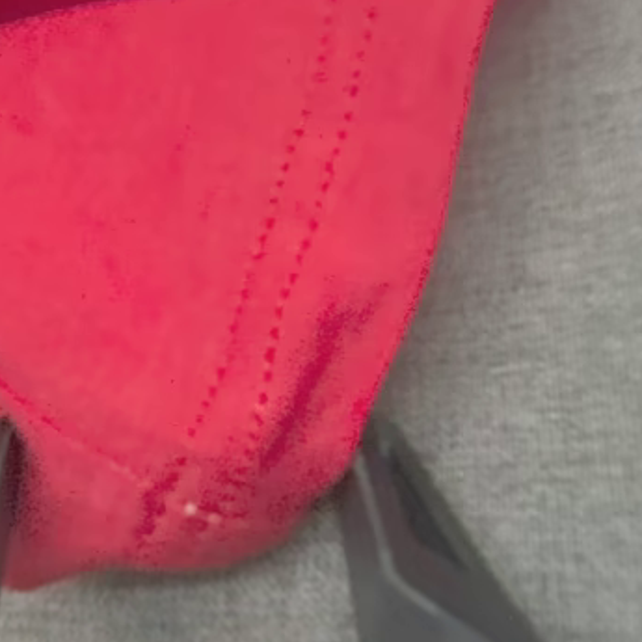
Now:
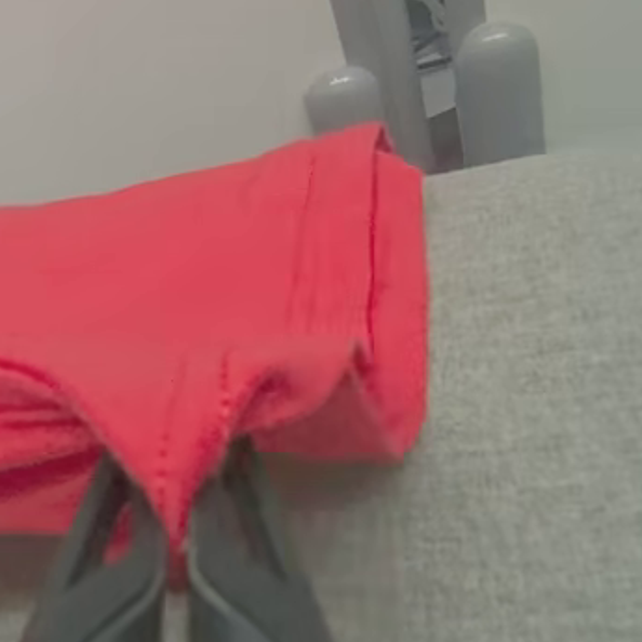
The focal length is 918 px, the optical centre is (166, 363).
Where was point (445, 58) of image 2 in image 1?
out of view
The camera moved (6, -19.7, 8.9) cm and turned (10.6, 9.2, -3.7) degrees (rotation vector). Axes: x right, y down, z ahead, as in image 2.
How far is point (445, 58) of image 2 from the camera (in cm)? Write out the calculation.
Same point in image 1: out of view, so can't triangulate
Depth ~ 46.0 cm
